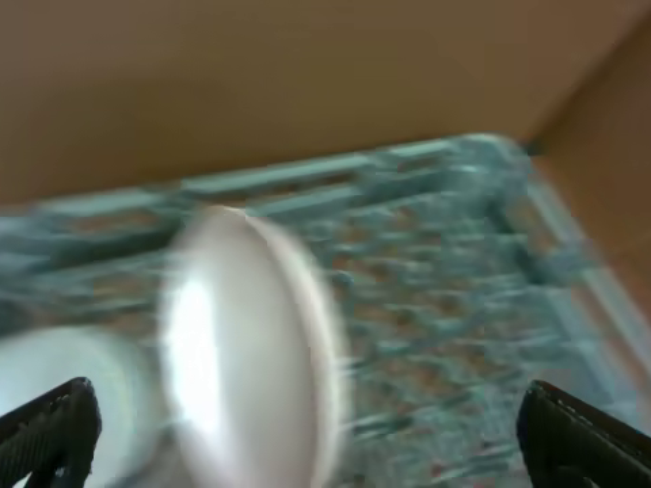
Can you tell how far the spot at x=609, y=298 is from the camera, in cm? 42.3 cm
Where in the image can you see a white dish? x=257, y=338
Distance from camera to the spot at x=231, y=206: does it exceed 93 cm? no
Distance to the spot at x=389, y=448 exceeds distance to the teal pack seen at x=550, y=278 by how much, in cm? I can't tell, because I don't see any teal pack.
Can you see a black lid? no
